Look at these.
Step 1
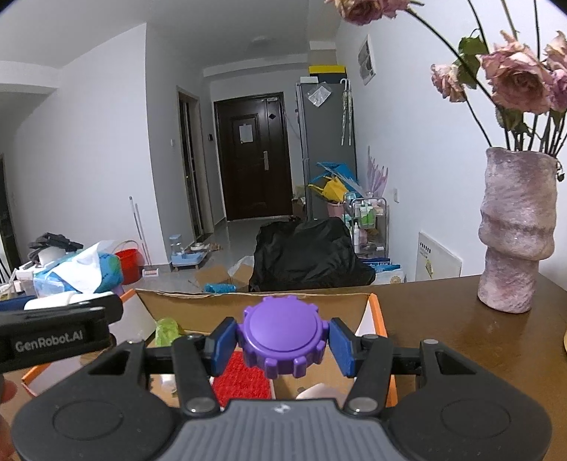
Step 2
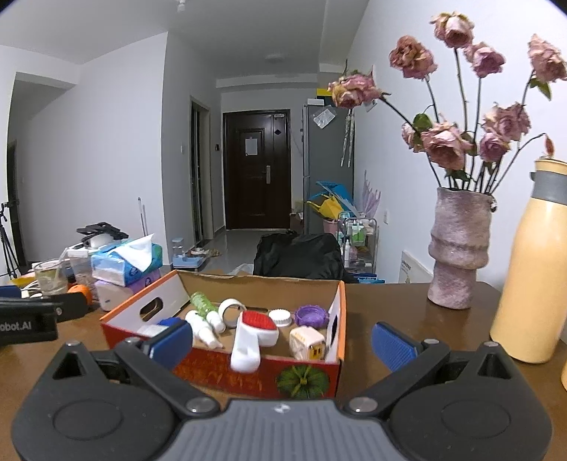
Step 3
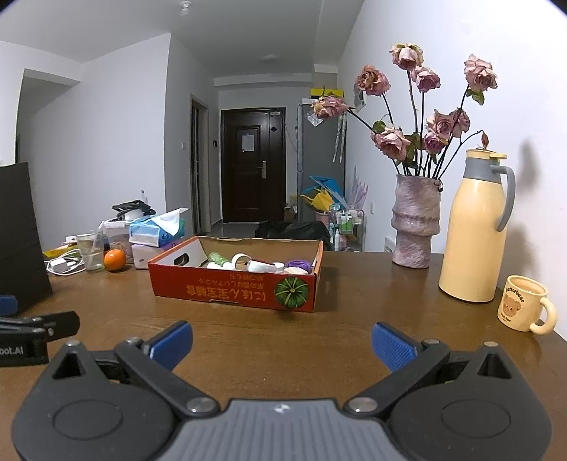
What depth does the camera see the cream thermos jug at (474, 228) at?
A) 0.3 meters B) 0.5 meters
B
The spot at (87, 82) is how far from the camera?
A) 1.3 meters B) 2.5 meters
B
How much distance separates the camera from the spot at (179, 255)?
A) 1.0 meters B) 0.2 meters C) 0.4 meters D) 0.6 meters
D
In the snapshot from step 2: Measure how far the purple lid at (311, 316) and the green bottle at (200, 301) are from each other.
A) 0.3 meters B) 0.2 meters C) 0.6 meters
B
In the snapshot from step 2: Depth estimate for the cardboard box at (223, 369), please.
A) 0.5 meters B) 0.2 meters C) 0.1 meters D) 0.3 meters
D
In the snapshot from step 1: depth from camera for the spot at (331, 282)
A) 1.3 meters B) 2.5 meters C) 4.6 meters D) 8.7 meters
A
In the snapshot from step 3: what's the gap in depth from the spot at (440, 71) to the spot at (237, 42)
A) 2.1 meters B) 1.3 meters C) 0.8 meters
A
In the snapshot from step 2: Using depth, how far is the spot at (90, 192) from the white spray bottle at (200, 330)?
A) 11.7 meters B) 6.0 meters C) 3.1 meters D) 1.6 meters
C
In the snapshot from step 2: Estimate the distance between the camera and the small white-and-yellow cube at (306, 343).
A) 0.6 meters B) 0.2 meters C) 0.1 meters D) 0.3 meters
D
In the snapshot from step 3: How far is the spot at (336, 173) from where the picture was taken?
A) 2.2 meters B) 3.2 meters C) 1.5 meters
B
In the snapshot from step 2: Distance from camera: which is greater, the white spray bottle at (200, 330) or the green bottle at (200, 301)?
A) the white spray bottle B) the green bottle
B
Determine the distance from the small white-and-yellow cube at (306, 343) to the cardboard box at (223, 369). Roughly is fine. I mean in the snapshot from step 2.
0.1 meters
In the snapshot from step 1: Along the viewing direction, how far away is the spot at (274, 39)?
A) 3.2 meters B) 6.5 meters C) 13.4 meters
A
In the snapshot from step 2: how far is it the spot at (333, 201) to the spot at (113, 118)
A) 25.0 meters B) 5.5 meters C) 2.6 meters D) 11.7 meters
C
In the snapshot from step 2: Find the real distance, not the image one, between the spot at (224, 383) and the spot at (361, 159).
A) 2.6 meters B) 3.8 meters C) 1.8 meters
A
